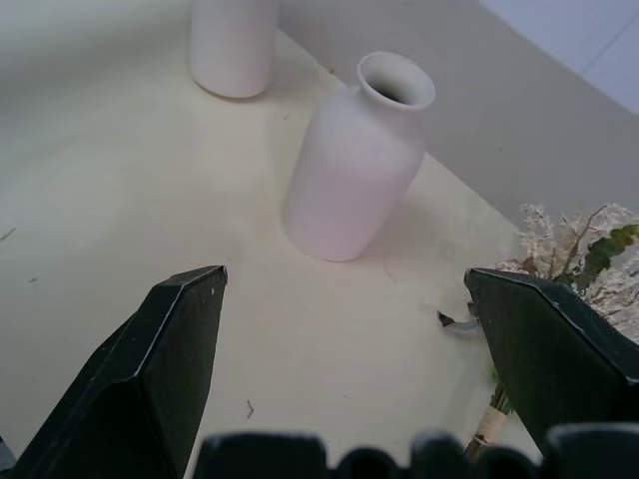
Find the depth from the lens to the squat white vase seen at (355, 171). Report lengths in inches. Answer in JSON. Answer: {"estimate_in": 9.4}
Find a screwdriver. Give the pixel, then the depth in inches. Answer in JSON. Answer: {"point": null, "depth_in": null}
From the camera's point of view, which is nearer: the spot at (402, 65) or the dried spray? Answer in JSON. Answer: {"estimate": "spot at (402, 65)"}
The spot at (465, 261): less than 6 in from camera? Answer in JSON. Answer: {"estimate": false}
